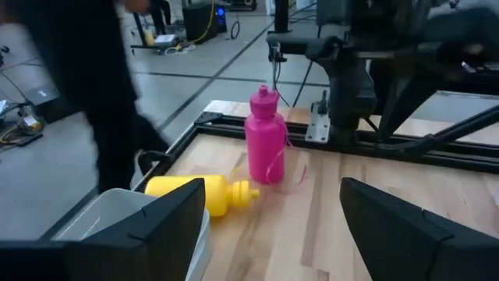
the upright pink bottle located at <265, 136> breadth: 7.1 cm
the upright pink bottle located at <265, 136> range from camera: 43.6 cm
